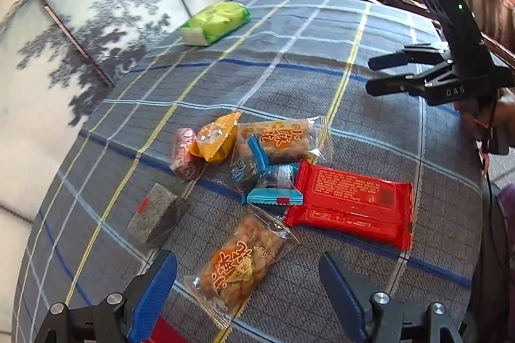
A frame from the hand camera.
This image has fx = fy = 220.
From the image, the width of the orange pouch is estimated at 3.7 centimetres.
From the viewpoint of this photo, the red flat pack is 16.6 centimetres away.
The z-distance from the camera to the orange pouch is 20.0 centimetres.
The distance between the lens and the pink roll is 21.5 centimetres.
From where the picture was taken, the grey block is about 20.0 centimetres away.
